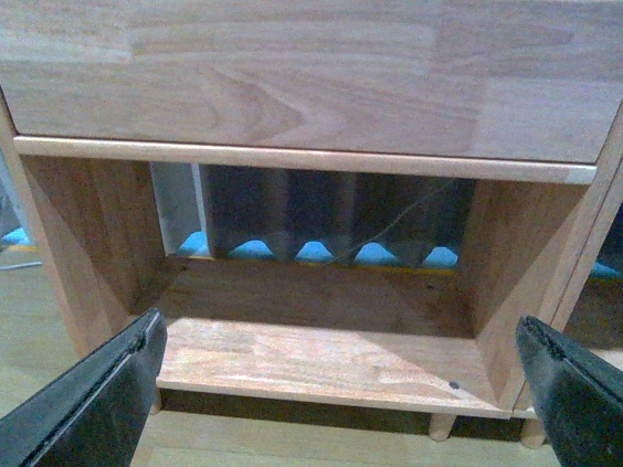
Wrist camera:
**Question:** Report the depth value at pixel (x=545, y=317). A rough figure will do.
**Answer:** 19 inches.

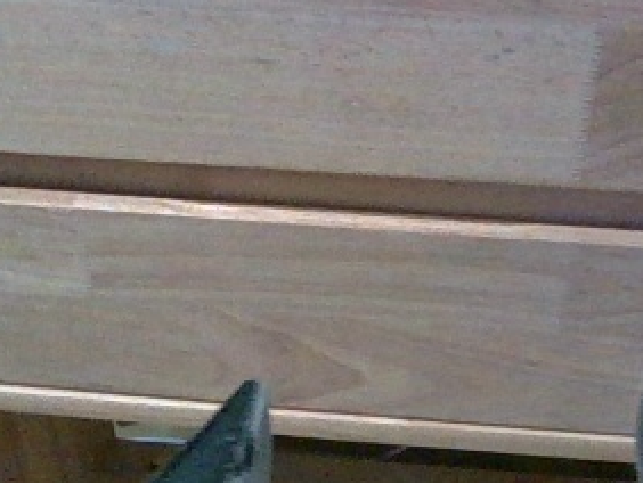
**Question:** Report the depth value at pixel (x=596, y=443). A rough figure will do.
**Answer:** 20 inches.

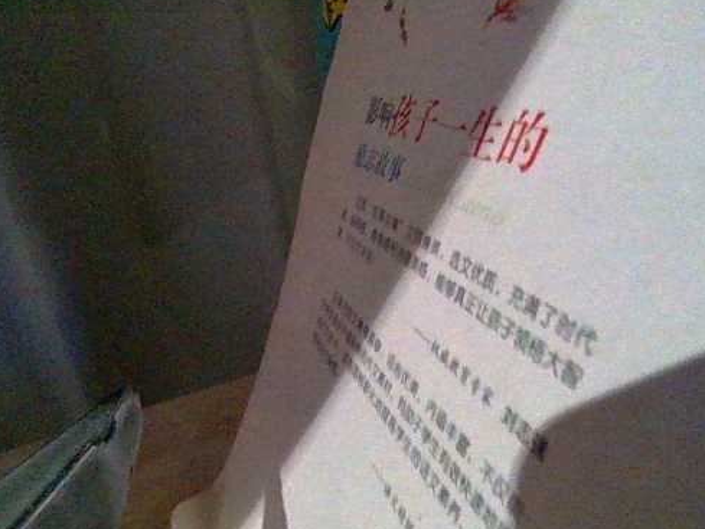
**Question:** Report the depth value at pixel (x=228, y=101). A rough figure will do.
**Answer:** 14 inches.

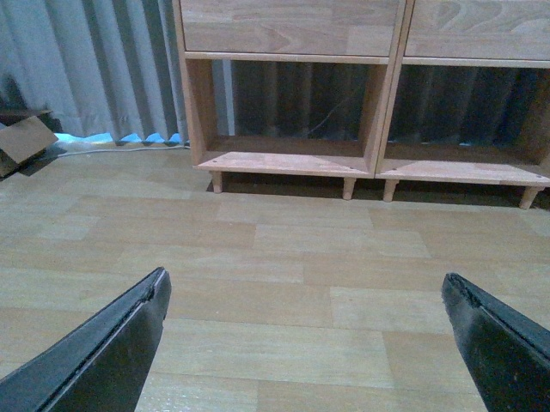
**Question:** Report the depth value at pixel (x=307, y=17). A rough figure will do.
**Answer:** 35 inches.

